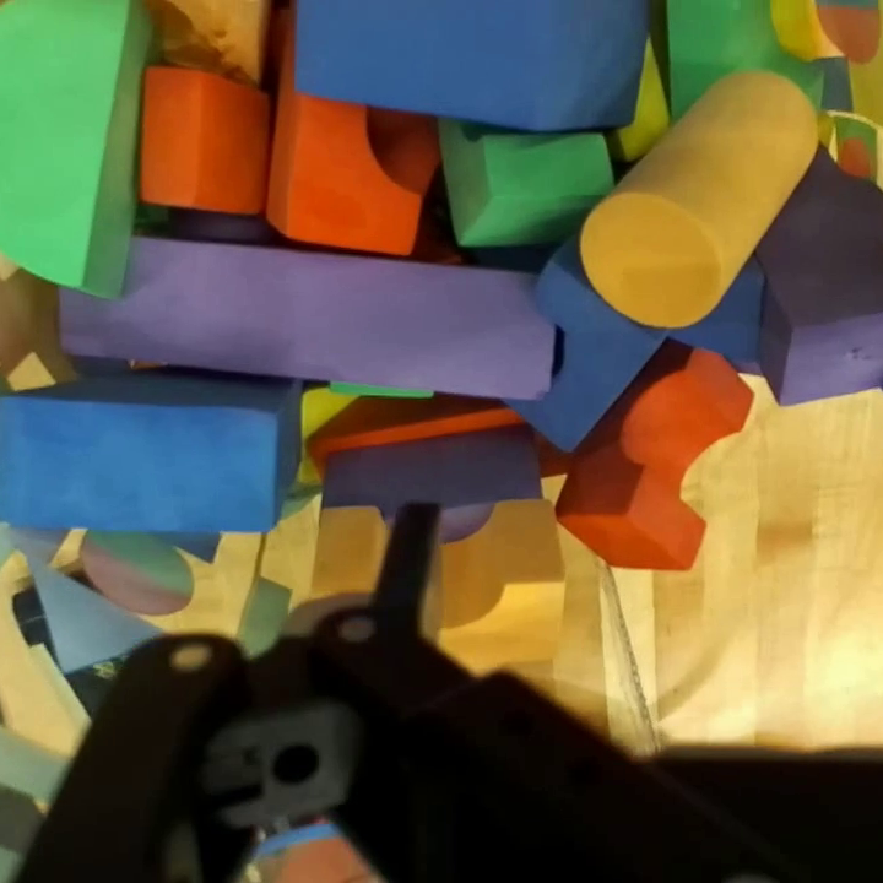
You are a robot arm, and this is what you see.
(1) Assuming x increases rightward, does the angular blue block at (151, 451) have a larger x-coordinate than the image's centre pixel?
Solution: no
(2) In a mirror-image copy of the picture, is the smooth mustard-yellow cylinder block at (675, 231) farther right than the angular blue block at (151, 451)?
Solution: no
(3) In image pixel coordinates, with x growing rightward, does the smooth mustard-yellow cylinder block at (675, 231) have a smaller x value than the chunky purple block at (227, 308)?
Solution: no
